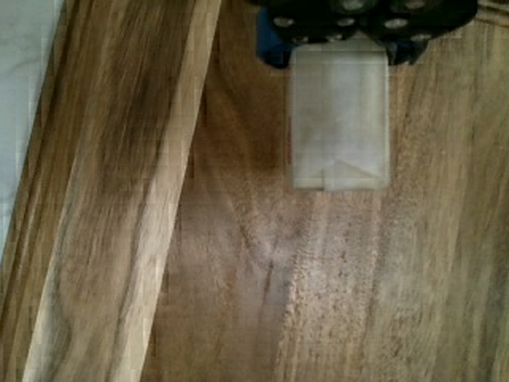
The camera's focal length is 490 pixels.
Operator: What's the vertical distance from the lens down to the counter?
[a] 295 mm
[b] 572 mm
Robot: a
